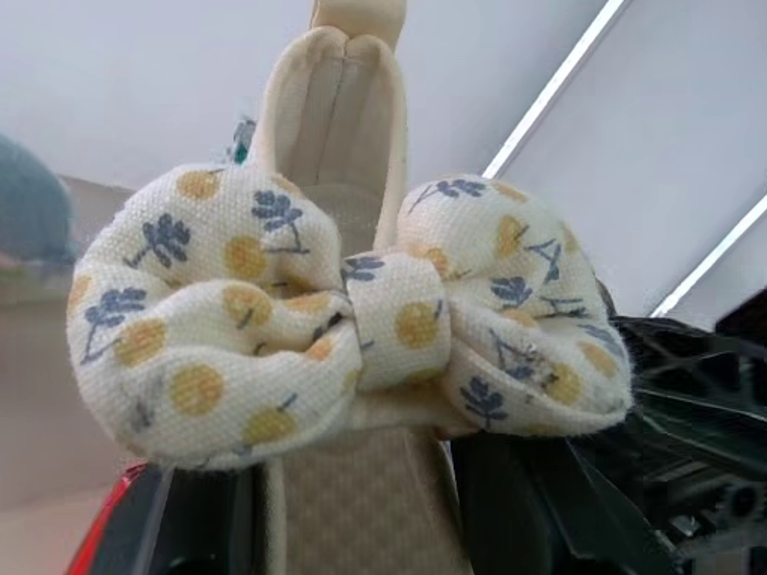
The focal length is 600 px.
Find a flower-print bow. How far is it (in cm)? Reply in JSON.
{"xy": [231, 345], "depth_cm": 6.2}
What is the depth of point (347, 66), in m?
0.126
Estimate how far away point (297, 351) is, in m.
0.063
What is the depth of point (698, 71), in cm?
85.6
